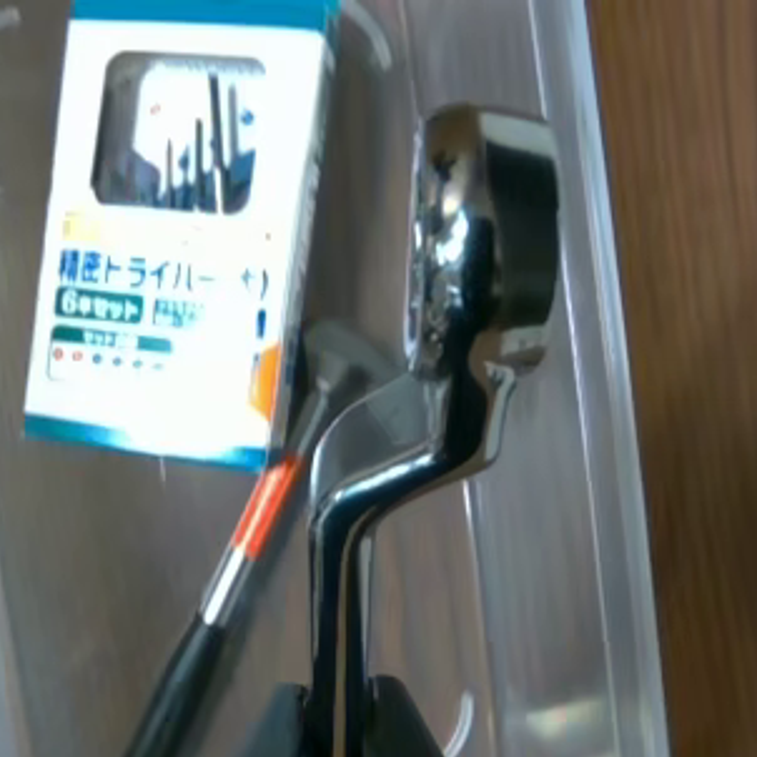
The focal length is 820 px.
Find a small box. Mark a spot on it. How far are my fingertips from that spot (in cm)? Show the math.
Where the fingertips would meet: pixel (316, 746), depth ≈ 9.5 cm
Small box: pixel (194, 101), depth ≈ 22.5 cm
Forward = object depth - fingertip depth = 22.5 - 9.5 = 13.0 cm
Right of the fingertips ≈ -3.4 cm
Down from the fingertips ≈ -13.1 cm
Straight-line distance = sqrt(forward^2 + right^2 + down^2) = sqrt(13.0^2 + (-3.4)^2 + (-13.1)^2) = 18.8 cm
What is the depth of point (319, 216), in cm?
27.1
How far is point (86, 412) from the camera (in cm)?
23.8
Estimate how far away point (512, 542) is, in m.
0.284
